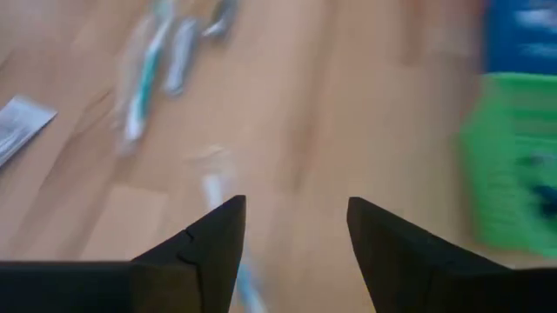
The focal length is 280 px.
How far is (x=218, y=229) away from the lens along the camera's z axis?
0.247 ft

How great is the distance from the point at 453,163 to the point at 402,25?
0.145m

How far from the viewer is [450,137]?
0.223 metres

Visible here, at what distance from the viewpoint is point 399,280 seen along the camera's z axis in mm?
70

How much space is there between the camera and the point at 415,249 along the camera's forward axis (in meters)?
0.064

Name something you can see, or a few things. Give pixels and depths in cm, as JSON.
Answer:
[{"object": "wrapped toothbrush", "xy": [213, 188], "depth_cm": 20.4}]

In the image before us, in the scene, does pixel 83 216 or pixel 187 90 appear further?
pixel 187 90

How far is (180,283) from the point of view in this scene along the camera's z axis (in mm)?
51

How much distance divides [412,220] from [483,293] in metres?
0.164

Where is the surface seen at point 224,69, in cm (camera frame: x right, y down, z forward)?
(-4.5, -7.8, 24.6)

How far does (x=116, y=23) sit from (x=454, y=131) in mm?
318

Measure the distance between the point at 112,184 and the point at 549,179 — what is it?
1.060ft

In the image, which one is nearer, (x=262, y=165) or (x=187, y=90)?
(x=262, y=165)

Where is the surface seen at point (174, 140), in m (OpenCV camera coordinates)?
(-0.079, -0.014, 0.218)

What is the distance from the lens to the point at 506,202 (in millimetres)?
158

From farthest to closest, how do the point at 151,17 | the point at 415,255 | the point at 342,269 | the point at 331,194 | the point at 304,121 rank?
the point at 151,17 > the point at 304,121 > the point at 331,194 > the point at 342,269 > the point at 415,255

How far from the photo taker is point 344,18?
0.896 ft

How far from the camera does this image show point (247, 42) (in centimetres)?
25.9
